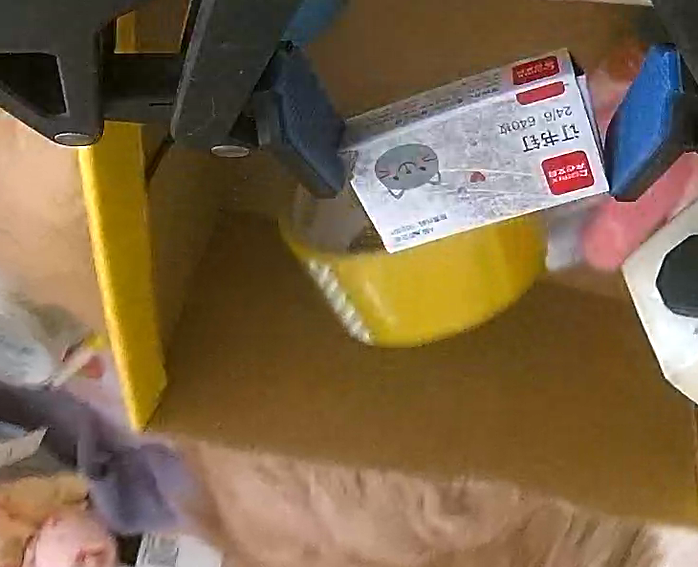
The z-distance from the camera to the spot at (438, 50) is 24.5cm.
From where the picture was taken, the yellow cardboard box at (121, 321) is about 20.4cm away.
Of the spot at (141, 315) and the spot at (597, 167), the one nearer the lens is the spot at (597, 167).
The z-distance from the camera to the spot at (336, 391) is 26.8cm.
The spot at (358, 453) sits 25.5cm from the camera.
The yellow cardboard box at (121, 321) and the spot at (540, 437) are 16.2cm apart.
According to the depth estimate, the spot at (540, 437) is 26.6cm from the camera.
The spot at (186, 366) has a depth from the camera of 26.5cm.
